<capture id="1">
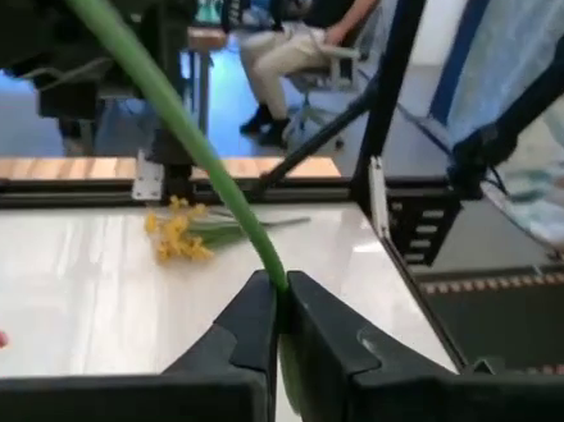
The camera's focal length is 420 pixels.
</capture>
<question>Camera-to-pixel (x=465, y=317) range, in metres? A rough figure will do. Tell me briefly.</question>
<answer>Looks like 1.9 m.</answer>
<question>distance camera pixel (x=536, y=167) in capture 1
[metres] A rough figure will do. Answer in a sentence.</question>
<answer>The camera is 2.7 m from pixel (x=536, y=167) in capture 1.</answer>
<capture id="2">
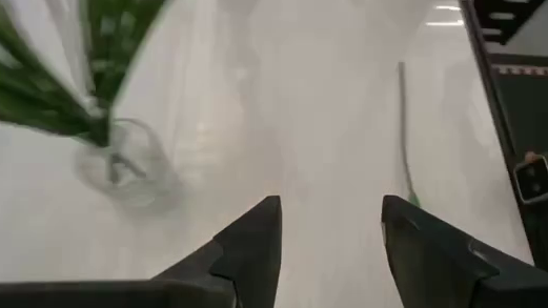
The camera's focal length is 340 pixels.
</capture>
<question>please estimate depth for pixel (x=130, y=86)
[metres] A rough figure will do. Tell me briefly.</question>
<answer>Looks like 0.4 m.</answer>
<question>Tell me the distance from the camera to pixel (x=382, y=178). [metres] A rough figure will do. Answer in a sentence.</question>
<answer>The camera is 0.4 m from pixel (x=382, y=178).</answer>
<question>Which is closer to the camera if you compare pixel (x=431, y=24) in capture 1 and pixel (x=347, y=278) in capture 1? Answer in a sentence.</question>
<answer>It's pixel (x=347, y=278) in capture 1.</answer>
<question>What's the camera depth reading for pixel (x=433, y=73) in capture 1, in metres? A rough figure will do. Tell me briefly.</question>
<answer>Somewhere near 3.6 m.</answer>
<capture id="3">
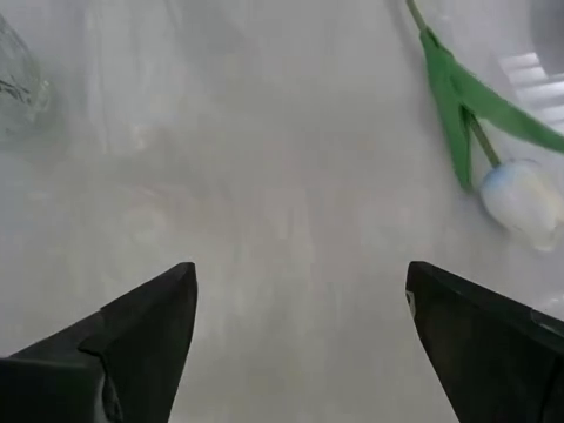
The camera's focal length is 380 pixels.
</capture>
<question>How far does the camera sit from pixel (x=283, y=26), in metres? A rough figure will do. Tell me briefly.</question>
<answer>Close to 0.3 m.</answer>
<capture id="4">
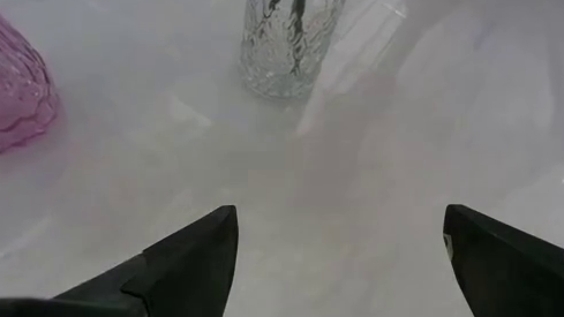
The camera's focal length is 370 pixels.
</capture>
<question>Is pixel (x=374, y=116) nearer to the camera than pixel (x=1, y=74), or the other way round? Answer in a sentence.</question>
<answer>Pixel (x=1, y=74) is closer to the camera.</answer>
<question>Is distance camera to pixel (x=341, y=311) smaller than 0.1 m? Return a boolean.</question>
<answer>False</answer>
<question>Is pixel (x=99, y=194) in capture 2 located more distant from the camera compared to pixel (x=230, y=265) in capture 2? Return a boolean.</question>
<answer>True</answer>
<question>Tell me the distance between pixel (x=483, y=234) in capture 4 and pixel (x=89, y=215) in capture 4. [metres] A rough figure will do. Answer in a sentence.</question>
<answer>It's about 0.2 m.</answer>
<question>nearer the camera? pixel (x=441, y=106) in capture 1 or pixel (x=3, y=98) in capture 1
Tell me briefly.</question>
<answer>Pixel (x=3, y=98) in capture 1.</answer>
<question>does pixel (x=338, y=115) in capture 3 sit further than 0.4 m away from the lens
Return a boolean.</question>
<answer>False</answer>
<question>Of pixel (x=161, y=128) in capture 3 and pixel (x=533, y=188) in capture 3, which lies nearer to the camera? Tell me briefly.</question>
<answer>Pixel (x=533, y=188) in capture 3, by the look of it.</answer>
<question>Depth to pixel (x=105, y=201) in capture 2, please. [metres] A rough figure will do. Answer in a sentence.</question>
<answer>I'd estimate 0.4 m.</answer>
